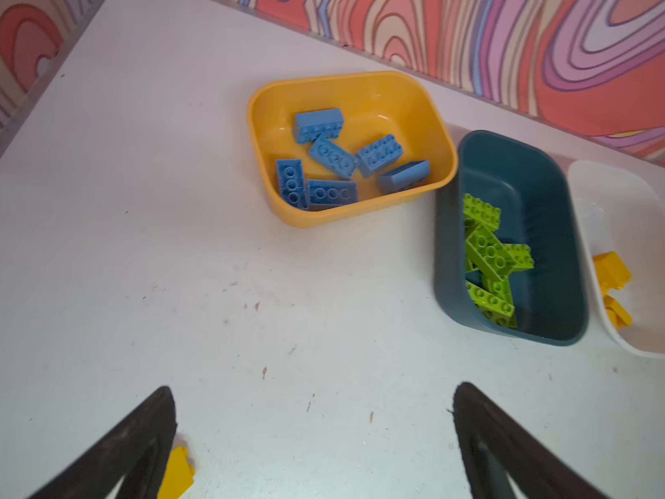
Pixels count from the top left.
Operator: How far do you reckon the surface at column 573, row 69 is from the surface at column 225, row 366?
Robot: Best guess: 66.9 cm.
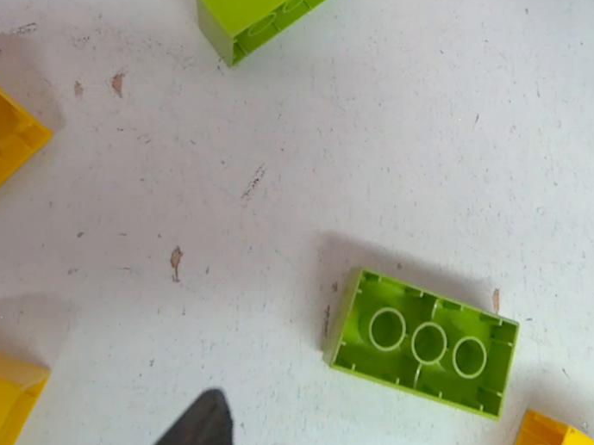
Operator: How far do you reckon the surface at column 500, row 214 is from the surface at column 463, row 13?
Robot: Best guess: 8.6 cm.
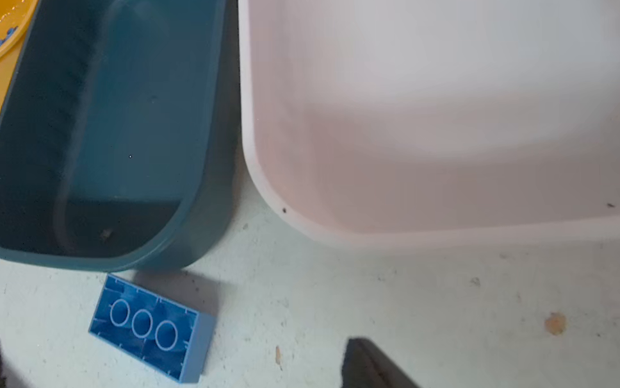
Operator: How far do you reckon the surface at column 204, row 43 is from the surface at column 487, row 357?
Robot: Best guess: 22.3 cm.
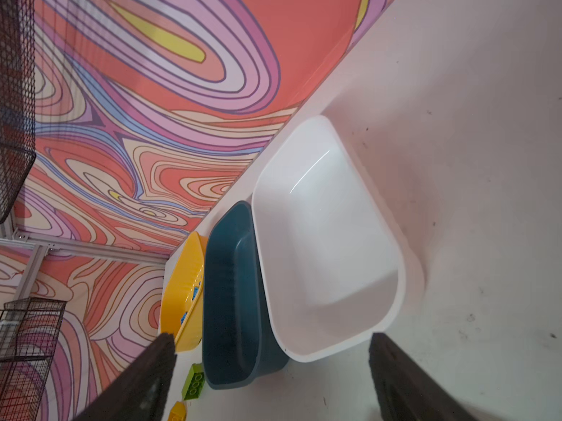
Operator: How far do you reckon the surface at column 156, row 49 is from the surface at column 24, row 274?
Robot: Best guess: 74.7 cm.
